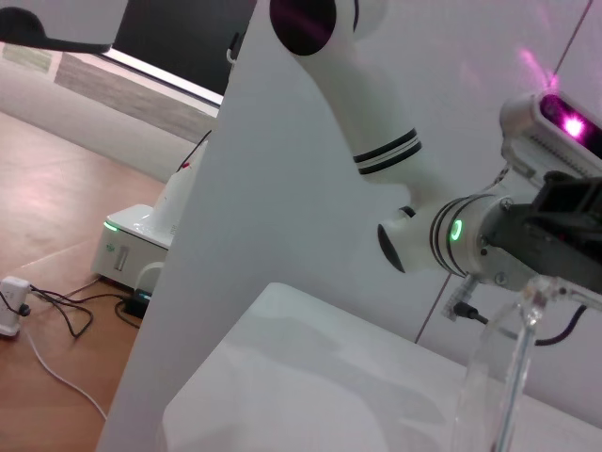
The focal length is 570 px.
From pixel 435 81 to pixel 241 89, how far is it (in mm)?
261

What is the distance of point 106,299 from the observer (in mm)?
1992

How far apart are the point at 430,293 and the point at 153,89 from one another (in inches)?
200.50

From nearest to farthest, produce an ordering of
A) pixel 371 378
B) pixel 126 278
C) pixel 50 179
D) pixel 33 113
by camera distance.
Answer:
pixel 371 378
pixel 126 278
pixel 50 179
pixel 33 113

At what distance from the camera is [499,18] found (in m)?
0.700

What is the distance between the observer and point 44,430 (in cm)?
129.8

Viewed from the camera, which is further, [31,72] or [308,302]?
[31,72]

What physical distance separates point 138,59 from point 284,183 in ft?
16.844

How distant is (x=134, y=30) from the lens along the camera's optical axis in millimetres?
5384

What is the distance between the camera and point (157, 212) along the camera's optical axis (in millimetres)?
2258

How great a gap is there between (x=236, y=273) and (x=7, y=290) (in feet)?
3.302

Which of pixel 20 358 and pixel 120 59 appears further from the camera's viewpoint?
pixel 120 59

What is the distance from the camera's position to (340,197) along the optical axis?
0.793 m

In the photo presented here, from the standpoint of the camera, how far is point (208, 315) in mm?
869

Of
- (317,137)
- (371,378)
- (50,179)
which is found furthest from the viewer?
(50,179)

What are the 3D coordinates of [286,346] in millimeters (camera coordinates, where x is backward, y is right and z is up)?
(-628, -23, -131)

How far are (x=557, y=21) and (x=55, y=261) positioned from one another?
75.56 inches

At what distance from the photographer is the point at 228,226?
2.733 ft

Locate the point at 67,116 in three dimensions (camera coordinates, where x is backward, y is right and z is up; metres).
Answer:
(-4.433, -1.851, 0.857)

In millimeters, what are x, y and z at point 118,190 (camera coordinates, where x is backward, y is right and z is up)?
(-3246, -1073, 208)

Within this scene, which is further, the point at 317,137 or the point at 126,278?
the point at 126,278

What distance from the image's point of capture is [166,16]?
5.221 metres

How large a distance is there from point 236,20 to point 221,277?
444.8cm
